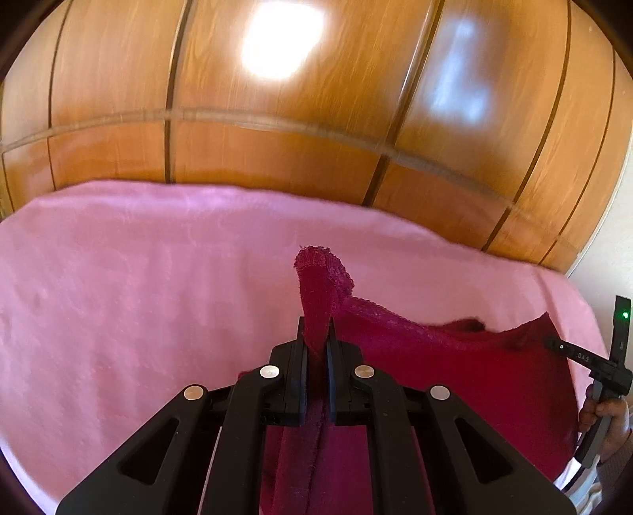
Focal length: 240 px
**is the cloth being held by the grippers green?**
no, it's a dark red cloth.

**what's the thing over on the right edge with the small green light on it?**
a black handheld gripper

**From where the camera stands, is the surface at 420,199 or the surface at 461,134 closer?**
The surface at 461,134

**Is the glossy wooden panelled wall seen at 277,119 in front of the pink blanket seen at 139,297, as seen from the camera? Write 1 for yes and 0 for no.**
0

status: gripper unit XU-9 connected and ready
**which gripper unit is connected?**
the connected gripper unit is XU-9.

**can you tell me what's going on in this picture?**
a black gripper is pinching a dark red cloth over a pink surface, while a hand on the right holds another black gripper on the same cloth, with shiny wooden panels behind.

